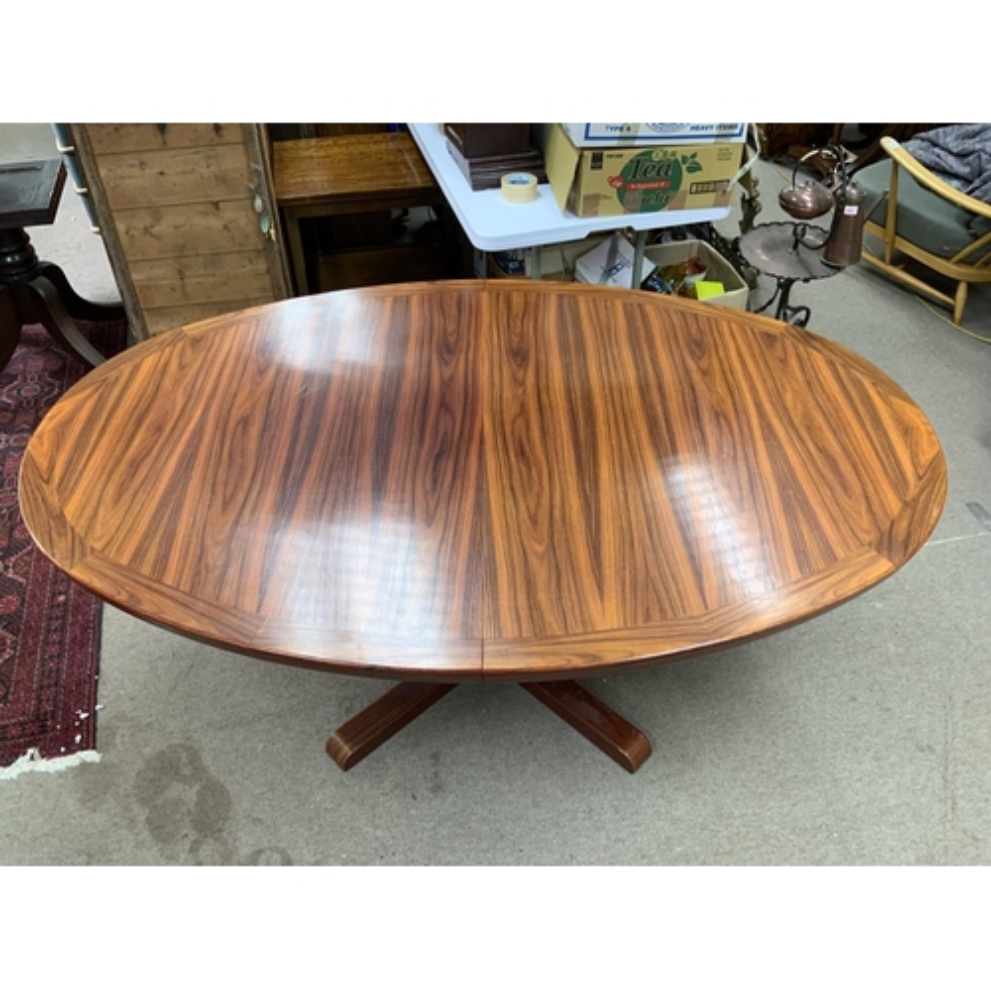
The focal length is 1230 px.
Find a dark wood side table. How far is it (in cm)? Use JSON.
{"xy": [347, 183], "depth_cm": 373.0}
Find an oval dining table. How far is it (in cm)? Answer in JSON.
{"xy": [480, 486], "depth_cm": 241.7}
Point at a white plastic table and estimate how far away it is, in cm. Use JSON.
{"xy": [536, 215], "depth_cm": 329.3}
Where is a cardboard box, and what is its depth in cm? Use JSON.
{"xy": [639, 177], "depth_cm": 324.5}
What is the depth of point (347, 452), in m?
2.482
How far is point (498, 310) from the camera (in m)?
2.848
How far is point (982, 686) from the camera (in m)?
2.936
